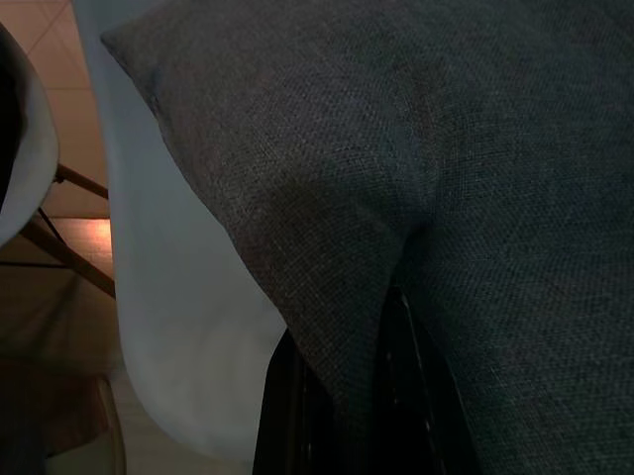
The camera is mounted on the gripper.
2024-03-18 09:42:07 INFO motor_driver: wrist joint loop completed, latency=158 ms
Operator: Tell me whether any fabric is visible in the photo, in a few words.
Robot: Yes, there is fabric.
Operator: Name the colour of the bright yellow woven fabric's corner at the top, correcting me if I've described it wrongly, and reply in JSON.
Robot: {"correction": "the woven fabric is not bright yellow", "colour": "dark grey"}
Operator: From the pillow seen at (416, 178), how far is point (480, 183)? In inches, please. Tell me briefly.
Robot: I'd say 0.7 inches.
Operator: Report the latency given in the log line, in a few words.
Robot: 158 ms
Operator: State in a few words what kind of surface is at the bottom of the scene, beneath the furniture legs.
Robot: A tiled floor
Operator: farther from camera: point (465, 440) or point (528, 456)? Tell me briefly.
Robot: Point (528, 456) lies farther out.
